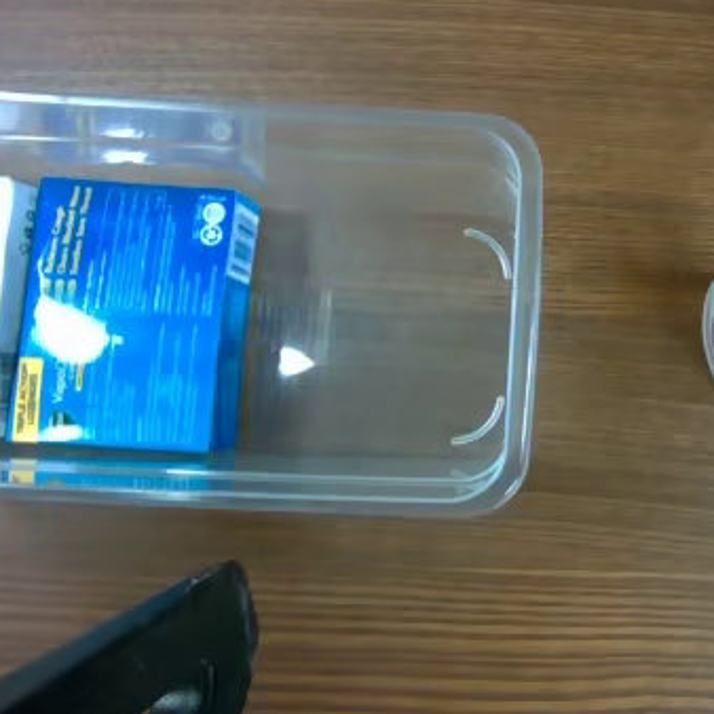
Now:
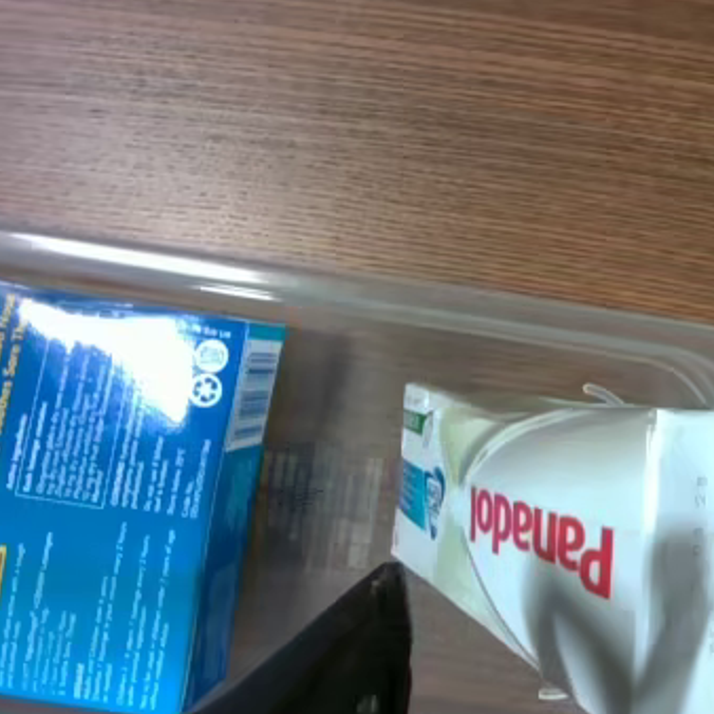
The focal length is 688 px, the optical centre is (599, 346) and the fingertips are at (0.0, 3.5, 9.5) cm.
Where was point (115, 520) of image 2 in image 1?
[156, 322]
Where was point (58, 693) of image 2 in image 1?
[126, 439]
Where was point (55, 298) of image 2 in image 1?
[107, 187]
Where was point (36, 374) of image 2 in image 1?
[98, 232]
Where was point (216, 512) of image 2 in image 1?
[223, 315]
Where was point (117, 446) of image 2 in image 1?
[155, 274]
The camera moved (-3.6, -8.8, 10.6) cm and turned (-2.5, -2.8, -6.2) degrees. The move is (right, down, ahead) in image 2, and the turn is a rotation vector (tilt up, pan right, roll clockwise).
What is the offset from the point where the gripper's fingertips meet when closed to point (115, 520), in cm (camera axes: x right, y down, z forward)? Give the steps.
Match in image 1: (156, 322)
Lens distortion: small
With the camera's turn undone = (156, 322) rotated by (2.5, 2.8, 6.2) degrees = (207, 248)
Disparity in y = 248 - 520 = -272 px
Pixels from centre = 248 - 346 = -98 px
Depth = (focal length · move down - pixels from centre · move ahead) / disparity = (688 · (-8.8) - (-98) · 10.6) / (-272) = (-6054.4 - (-1038.8)) / (-272) = -5015.6 / (-272) = 18.4 cm
Right of the camera ≈ -13.1 cm
Down from the camera ≈ 4.7 cm
From the fingertips = (right, down, depth) - fingertips = (-13.1, 4.7, 18.4) - (0.0, 3.5, 9.5) = (-13.1, 1.2, 8.9) cm
Between the fingers? no
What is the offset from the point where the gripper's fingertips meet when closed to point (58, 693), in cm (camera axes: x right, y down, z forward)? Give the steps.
Match in image 1: (126, 439)
Lens distortion: small
With the camera's turn undone = (126, 439) rotated by (2.5, 2.8, 6.2) degrees = (170, 358)
Disparity in y = 358 - 693 = -335 px
Pixels from centre = 358 - 346 = 12 px
Depth = (focal length · move down - pixels from centre · move ahead) / disparity = (688 · (-8.8) - 12 · 10.6) / (-335) = (-6054.4 - 127.2) / (-335) = -6181.6 / (-335) = 18.5 cm
Right of the camera ≈ -14.8 cm
Down from the camera ≈ 9.5 cm
From the fingertips = (right, down, depth) - fingertips = (-14.8, 9.5, 18.5) - (0.0, 3.5, 9.5) = (-14.8, 6.0, 9.0) cm
Between the fingers? no
